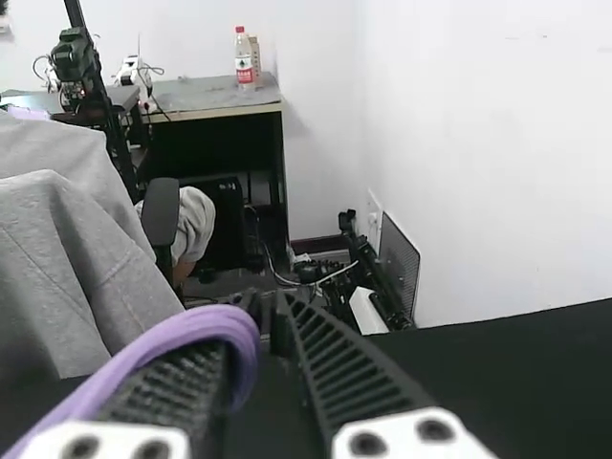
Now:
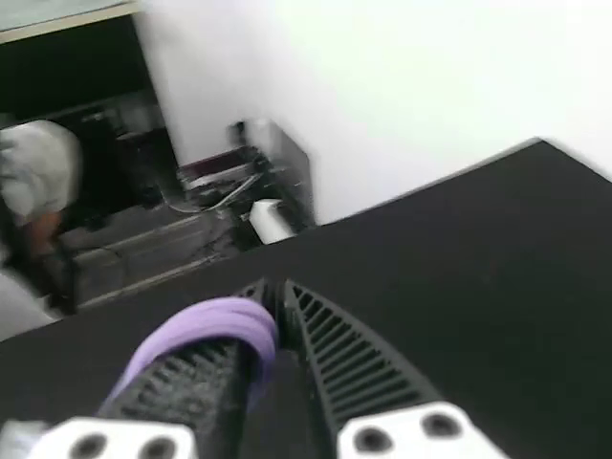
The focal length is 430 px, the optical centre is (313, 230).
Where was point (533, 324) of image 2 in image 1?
out of view
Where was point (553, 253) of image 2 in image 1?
out of view
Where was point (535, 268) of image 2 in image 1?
out of view
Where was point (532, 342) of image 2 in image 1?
out of view
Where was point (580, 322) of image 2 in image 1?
out of view
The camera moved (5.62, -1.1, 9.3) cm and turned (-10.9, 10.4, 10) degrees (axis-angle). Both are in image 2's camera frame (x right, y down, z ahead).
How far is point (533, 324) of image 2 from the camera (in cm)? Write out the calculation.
Same point in image 1: out of view, so can't triangulate
Depth ~ 27.1 cm
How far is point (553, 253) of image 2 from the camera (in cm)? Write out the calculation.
Same point in image 1: out of view, so can't triangulate
Depth ~ 30.5 cm
